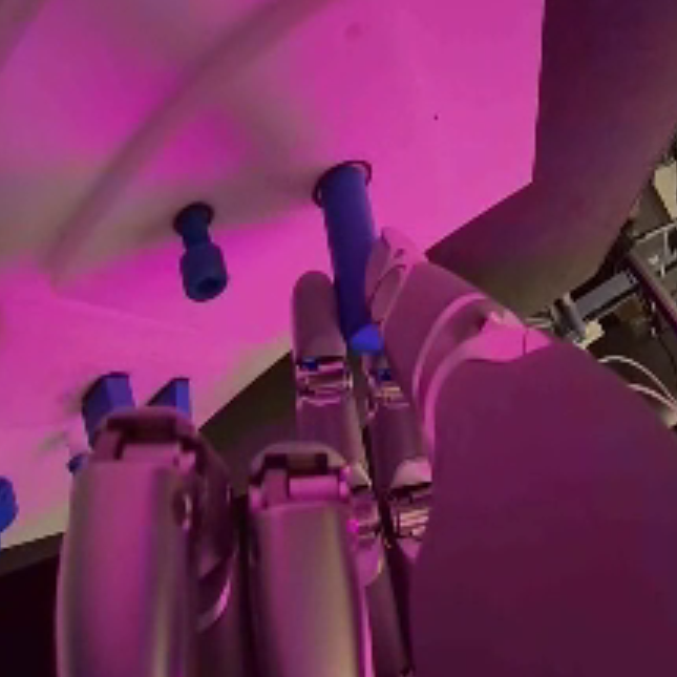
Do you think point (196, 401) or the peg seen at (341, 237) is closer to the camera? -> the peg seen at (341, 237)
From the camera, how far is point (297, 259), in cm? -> 18.4 cm
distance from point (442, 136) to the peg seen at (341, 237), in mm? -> 57 mm
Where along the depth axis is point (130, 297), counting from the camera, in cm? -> 14.5 cm
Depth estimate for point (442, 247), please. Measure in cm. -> 25.6 cm
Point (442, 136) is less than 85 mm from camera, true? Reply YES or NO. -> NO
